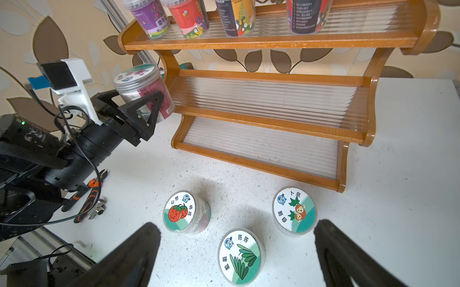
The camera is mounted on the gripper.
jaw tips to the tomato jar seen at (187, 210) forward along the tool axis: 18.6 cm
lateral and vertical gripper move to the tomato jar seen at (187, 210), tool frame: Left 10.2 cm and down 19.7 cm
